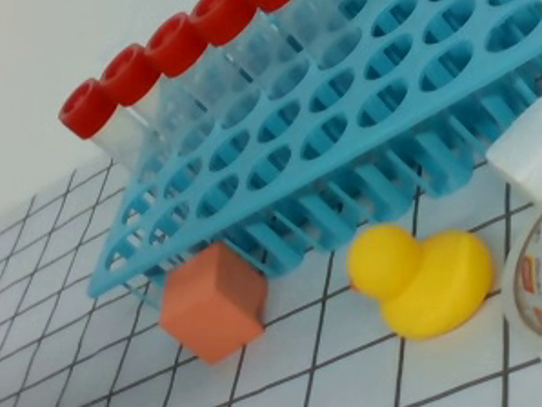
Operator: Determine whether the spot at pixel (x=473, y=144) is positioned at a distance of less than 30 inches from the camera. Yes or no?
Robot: yes
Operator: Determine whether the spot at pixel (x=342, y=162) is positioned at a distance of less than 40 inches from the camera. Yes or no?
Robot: yes
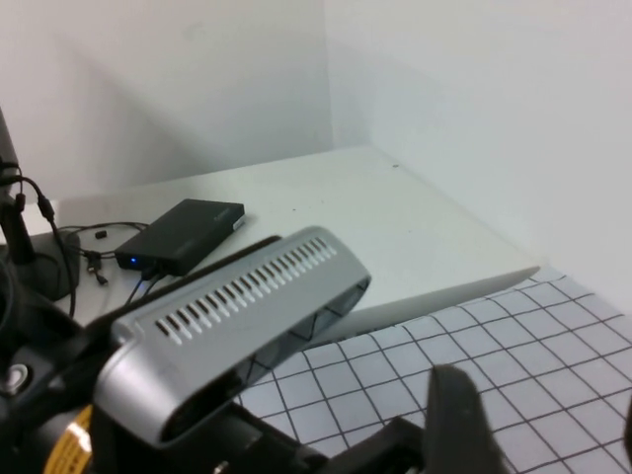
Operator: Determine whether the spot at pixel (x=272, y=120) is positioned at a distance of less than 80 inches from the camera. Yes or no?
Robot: yes
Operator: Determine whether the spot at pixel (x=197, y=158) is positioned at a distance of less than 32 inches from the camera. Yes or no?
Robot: no
